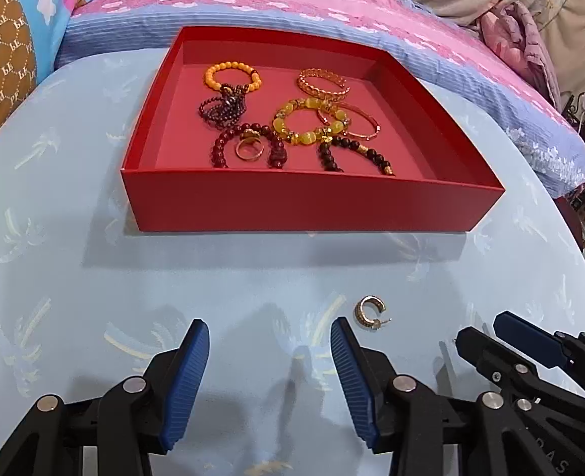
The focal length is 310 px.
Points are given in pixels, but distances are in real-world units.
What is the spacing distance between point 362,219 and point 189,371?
13.2 cm

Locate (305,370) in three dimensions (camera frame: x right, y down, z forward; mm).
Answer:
(7, 64, 141)

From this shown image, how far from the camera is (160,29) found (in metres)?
0.333

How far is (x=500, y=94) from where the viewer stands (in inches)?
17.88

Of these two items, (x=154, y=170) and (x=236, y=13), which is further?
(x=236, y=13)

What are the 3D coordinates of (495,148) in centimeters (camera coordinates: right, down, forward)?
(27.1, -11.8, 33.4)

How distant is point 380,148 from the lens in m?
0.257

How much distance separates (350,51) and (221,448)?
1.248ft

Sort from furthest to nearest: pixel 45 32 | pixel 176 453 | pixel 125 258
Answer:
1. pixel 45 32
2. pixel 125 258
3. pixel 176 453

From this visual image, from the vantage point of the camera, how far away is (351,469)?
11.5cm

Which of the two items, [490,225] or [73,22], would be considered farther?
[73,22]

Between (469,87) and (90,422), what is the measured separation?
24.42 inches

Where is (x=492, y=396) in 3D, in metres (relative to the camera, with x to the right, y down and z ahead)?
(0.058, 0.044, 0.066)

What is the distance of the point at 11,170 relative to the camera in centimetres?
16.7

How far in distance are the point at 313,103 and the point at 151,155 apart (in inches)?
6.25

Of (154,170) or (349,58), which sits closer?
(154,170)

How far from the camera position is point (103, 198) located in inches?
6.78

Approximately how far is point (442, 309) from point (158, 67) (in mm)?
355

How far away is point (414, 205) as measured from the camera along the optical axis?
0.179 meters

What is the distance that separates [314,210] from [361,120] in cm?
15.7

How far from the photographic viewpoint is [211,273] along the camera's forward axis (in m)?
0.160

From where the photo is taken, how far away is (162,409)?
6.7cm

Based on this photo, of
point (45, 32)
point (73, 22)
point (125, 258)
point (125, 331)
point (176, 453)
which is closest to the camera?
point (176, 453)
